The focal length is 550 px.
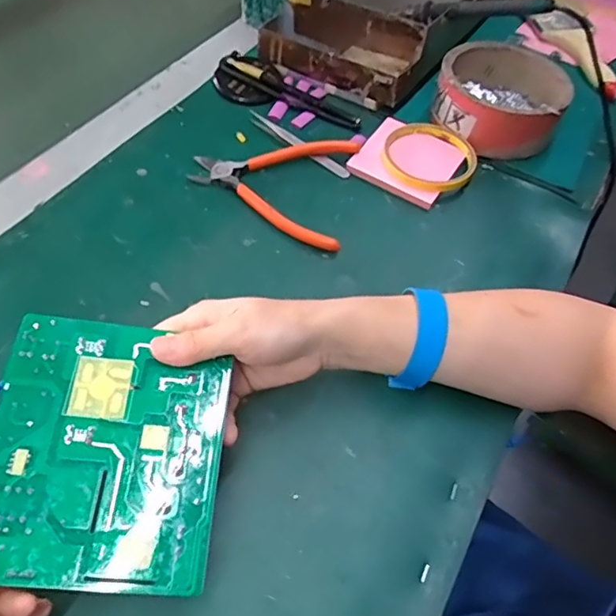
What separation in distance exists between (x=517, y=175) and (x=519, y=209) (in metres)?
0.045

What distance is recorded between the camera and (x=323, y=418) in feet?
1.165

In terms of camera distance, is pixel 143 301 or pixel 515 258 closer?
pixel 143 301

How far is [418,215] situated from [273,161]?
0.137m

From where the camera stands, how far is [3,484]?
0.857ft

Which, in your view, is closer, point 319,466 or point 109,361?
point 109,361

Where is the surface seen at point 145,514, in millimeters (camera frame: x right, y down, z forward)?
(-79, 100, 265)

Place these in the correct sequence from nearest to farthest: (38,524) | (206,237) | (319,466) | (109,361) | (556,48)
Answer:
(38,524)
(109,361)
(319,466)
(206,237)
(556,48)

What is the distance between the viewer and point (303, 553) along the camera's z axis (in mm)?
305

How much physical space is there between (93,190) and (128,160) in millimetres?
47

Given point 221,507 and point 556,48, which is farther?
point 556,48

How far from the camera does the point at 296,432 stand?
348mm

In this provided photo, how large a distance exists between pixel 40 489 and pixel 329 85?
0.447 metres

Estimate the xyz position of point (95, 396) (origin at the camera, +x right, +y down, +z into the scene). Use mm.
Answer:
(-111, 46, 286)

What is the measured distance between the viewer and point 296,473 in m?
0.332

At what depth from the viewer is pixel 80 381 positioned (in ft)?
0.948

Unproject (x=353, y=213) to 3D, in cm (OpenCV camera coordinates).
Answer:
(3.8, -8.0, 46.4)

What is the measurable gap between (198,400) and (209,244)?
6.80 inches

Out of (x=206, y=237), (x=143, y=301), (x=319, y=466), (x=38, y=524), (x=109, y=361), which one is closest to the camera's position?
(x=38, y=524)

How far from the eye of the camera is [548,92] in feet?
1.825

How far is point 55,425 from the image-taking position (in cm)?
27.7

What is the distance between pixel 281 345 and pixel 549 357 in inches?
6.62

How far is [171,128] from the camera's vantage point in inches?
20.03
